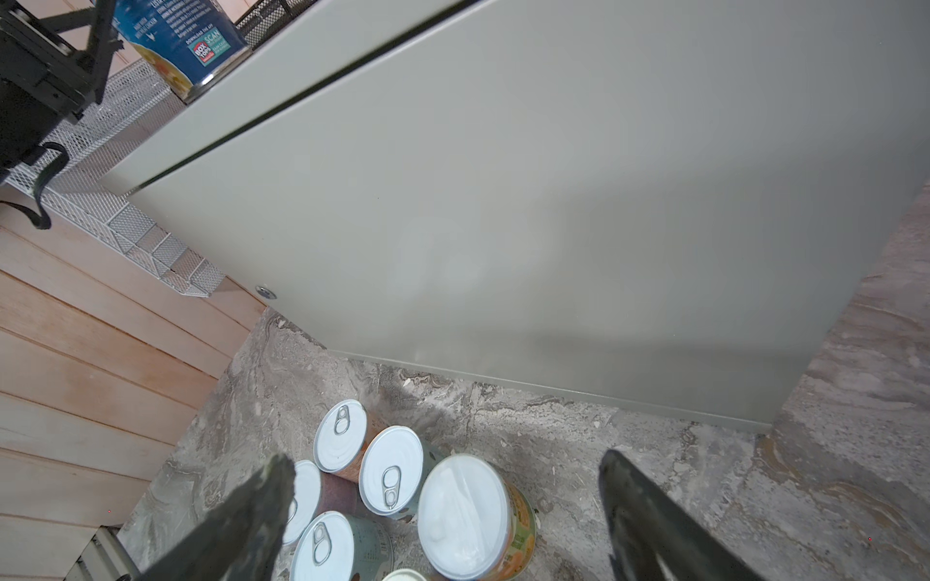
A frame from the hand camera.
> If I wanted my jaws lined up with the white-lidded can at pixel (398, 461), how far would I slide sideways? Use mm. Return JSON. Use signs: + is right.
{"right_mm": -40}
> Do we move right or left to line up with the white lid at pixel (463, 497)? Return JSON.
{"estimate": "right"}
> What's the horizontal offset of the navy can at pixel (182, 35) from the tool tip in this view? Use mm. Return JSON. Use signs: + is right.
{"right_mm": -218}
> Would the navy can at pixel (182, 35) remain out ahead of the end effector after it moves 600 mm forward? Return JSON.
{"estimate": false}
> Moving forward 40 mm along where it's aimed, does the hand stay short of the white lid at pixel (463, 497)? Return JSON.
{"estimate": true}
> How far must you still advance to be level with the white-lidded can at pixel (398, 461)? Use mm. Return JSON.
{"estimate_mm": 152}
